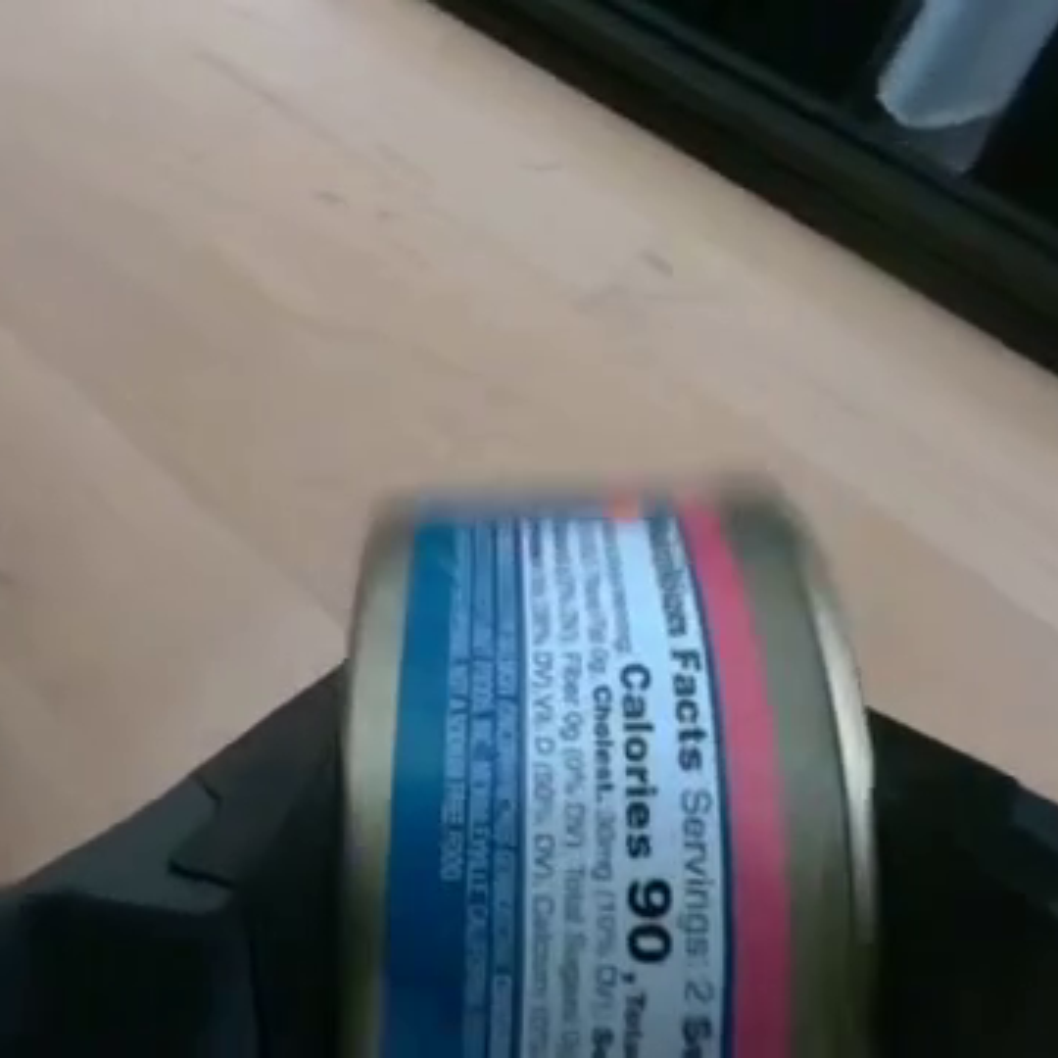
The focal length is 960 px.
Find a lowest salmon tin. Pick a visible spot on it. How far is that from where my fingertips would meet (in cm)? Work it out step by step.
Where the fingertips would meet: at (583, 696), depth ≈ 10.9 cm
Lowest salmon tin: at (612, 877), depth ≈ 7.4 cm
Ahead = object depth - fingertip depth = 7.4 - 10.9 = -3.5 cm
Right of the fingertips ≈ -0.1 cm
Down from the fingertips ≈ 0.8 cm
Distance = √(ahead² + right² + down²) = √((-3.5)² + (-0.1)² + 0.8²) = 3.6 cm
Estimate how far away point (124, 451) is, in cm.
19.8
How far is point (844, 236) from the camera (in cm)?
24.0
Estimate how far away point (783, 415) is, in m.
0.214
